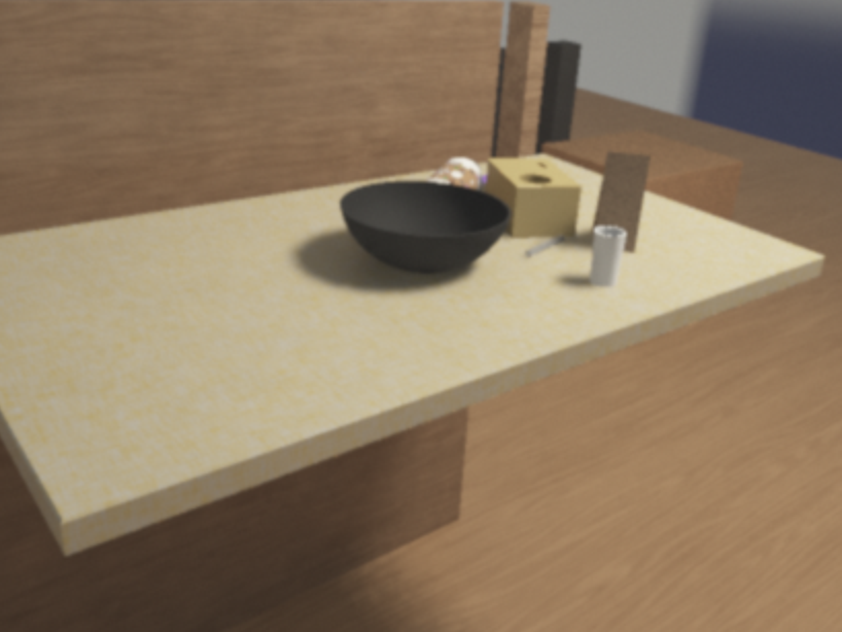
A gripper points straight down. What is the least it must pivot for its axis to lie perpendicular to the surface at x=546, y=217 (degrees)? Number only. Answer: 90
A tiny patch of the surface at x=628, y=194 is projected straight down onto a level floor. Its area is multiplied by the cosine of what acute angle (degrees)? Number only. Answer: 90
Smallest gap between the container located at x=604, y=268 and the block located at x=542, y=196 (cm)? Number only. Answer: 13
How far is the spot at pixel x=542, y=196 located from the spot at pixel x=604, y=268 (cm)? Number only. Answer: 16
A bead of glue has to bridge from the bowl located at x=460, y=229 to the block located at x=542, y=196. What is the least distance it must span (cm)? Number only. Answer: 4
